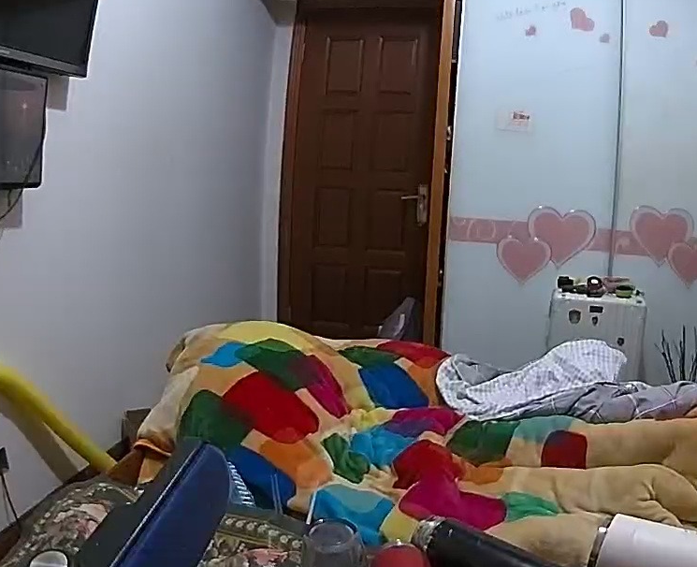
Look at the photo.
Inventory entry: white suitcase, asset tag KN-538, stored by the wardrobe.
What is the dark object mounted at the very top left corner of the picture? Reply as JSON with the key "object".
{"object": "screen"}

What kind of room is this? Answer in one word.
Bedroom

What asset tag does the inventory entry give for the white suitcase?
The asset tag given for the white suitcase is KN-538.

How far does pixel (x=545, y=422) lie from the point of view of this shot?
1009 mm

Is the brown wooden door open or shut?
The brown wooden door is shut.

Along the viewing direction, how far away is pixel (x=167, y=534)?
96 mm

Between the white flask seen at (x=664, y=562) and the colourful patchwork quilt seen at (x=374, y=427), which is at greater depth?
the colourful patchwork quilt

